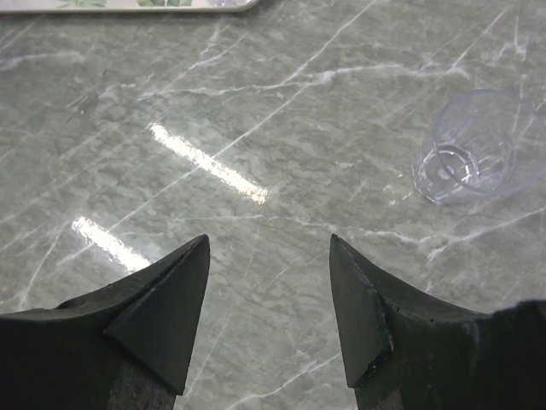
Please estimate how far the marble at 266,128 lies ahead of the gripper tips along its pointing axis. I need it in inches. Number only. 8.3
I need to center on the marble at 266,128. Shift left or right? left
